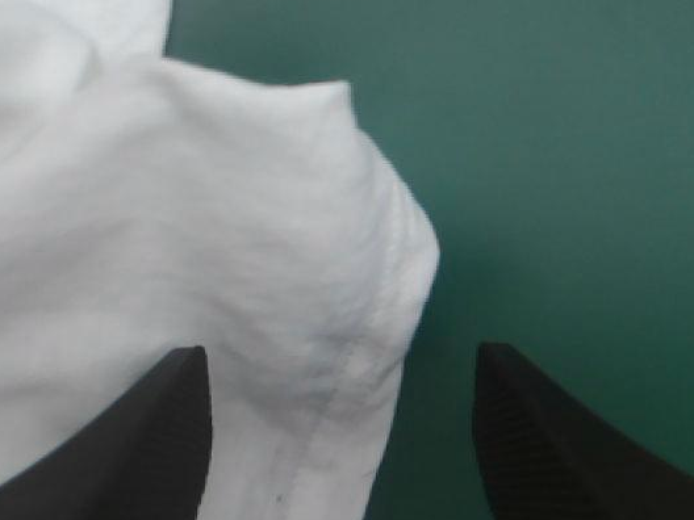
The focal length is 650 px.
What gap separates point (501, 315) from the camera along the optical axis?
15.1 centimetres

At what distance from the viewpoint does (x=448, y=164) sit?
142 mm

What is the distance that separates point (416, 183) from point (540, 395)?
59 millimetres

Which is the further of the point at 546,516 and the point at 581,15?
the point at 581,15

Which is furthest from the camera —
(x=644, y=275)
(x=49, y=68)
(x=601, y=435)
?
(x=644, y=275)

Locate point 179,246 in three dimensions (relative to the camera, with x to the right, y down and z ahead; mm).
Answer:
(-35, -3, 134)

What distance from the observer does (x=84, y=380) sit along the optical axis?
0.135 m

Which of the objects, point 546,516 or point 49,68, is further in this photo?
point 49,68

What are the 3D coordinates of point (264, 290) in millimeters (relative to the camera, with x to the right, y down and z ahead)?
(-17, 6, 136)

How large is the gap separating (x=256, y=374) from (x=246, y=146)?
50mm

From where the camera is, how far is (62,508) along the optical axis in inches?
2.81

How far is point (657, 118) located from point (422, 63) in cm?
5.4

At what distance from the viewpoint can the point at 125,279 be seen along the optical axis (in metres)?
0.134

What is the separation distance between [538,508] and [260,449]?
2.89 inches

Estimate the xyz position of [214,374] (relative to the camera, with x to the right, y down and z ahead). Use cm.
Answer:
(-2.9, 2.5, 14.3)

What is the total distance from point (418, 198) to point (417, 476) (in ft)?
0.216

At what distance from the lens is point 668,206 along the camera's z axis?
150mm

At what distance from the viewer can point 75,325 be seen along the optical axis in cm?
13.3

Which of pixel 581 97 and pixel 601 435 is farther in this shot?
pixel 581 97

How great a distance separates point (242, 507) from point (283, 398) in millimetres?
27

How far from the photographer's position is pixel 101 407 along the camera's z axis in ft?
0.448

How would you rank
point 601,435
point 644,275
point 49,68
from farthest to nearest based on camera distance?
point 644,275, point 49,68, point 601,435

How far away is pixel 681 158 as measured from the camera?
14.8cm
